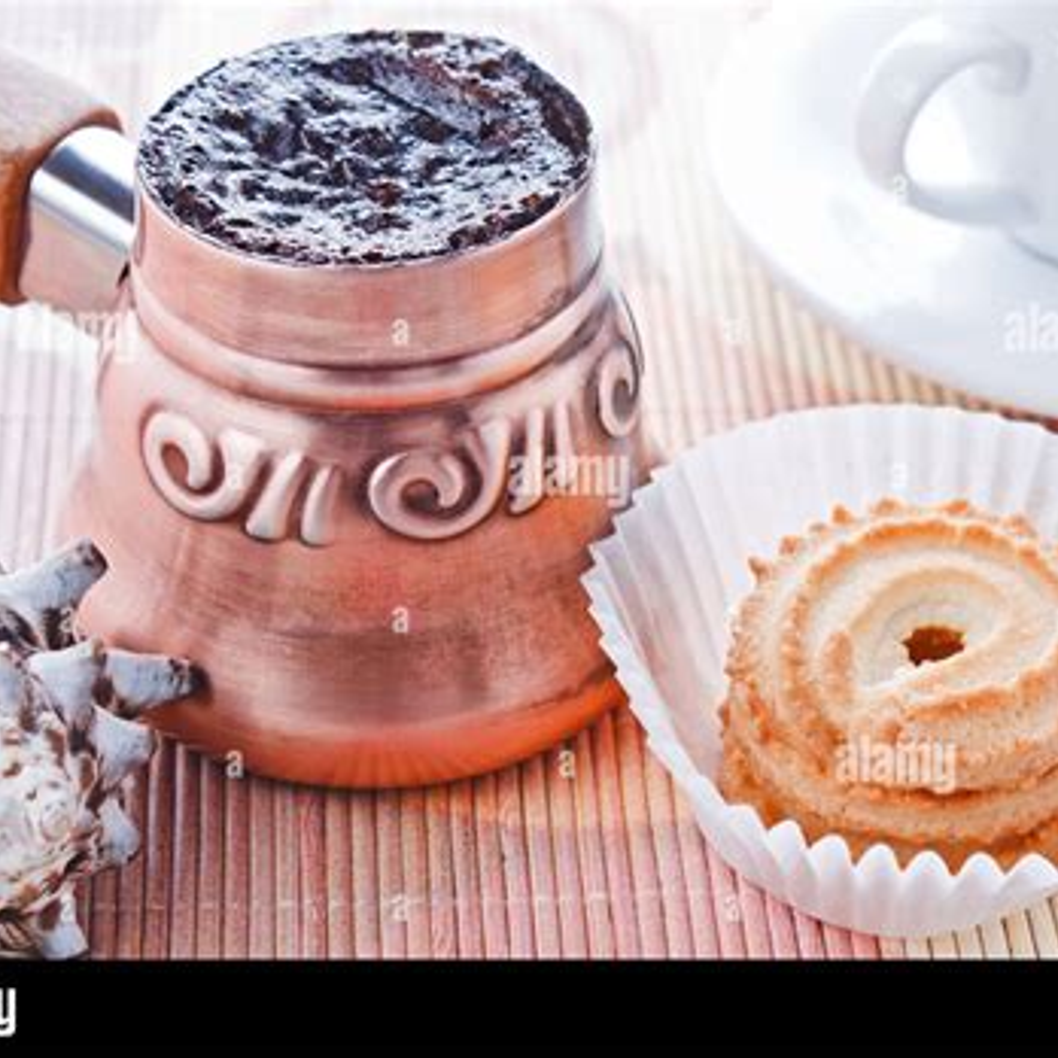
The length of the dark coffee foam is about 5.7cm.
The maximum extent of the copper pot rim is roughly 5.5cm.
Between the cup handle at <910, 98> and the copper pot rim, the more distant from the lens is the cup handle.
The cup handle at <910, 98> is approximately 2.4cm in width.
